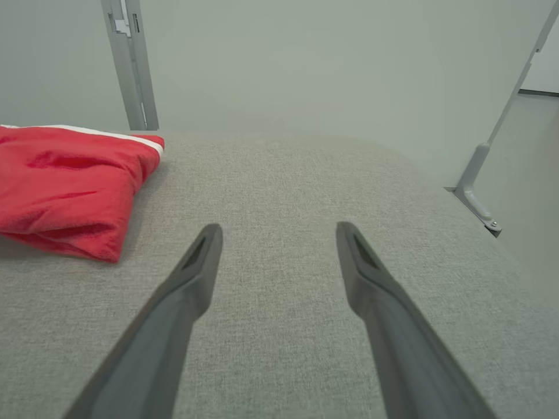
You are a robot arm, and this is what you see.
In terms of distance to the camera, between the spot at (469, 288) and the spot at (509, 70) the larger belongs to the spot at (509, 70).
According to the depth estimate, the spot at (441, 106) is 31 inches from the camera.
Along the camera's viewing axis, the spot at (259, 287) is 8 inches out.
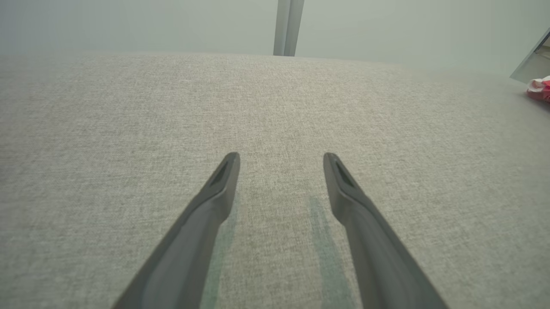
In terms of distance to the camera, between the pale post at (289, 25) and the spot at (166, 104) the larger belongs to the pale post at (289, 25).
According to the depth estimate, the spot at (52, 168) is 4 inches from the camera.
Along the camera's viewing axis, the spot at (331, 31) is 23 inches out.
